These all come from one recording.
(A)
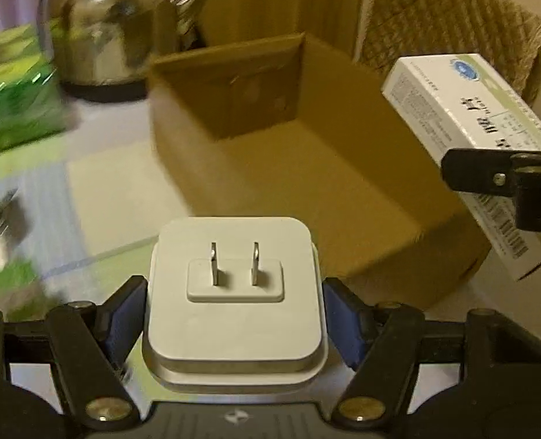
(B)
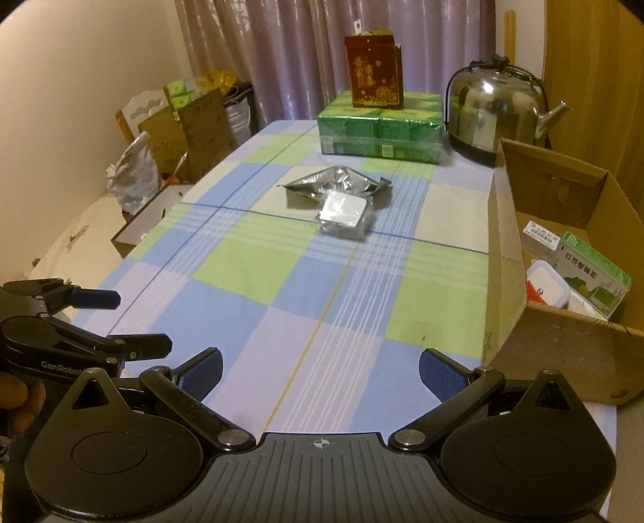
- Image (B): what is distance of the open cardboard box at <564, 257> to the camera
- about 0.279 metres
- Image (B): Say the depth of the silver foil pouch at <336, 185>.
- about 0.484 metres
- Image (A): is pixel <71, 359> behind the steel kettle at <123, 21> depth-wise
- no
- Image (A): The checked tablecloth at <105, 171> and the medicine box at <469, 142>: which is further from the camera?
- the checked tablecloth
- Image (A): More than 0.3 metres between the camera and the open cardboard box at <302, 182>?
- yes
